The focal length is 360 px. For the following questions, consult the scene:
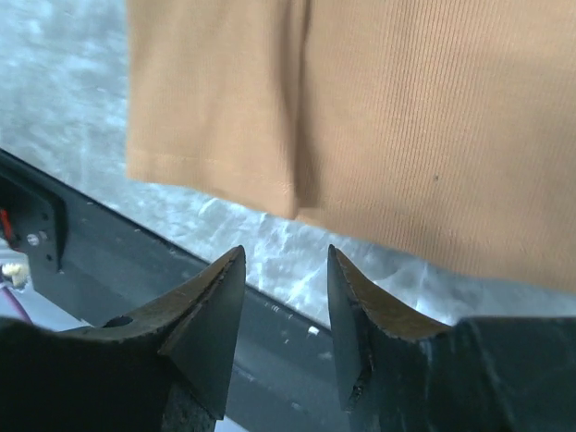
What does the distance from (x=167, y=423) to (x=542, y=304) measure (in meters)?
0.15

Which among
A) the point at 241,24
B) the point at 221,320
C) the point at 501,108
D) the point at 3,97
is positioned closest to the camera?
the point at 221,320

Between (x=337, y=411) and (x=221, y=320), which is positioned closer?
(x=221, y=320)

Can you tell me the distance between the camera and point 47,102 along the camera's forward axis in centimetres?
25.0

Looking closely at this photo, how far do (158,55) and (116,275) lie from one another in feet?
0.55

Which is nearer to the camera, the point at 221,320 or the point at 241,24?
the point at 221,320

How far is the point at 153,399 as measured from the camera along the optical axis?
0.06 metres

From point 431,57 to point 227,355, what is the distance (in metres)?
0.13

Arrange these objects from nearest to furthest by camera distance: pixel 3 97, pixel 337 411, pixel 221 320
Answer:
pixel 221 320 < pixel 337 411 < pixel 3 97

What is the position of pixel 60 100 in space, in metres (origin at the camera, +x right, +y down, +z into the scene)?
(-0.152, -0.077, 0.243)

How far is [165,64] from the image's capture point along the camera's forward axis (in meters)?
0.19

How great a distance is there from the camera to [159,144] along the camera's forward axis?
212mm

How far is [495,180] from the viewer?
138mm

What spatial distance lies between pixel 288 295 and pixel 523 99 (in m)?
0.15

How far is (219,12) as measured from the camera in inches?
6.60

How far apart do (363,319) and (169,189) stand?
0.17 metres

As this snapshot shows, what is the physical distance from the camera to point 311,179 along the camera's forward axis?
0.17m

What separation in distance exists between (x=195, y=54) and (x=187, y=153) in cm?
5.3

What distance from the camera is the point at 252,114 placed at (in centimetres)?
17.6

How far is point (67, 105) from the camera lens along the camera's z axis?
242 mm

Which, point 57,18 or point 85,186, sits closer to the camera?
point 57,18

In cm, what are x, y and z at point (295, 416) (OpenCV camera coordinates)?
(0.5, 13.1, 23.6)

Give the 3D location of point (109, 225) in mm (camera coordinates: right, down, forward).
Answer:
(-128, 7, 262)
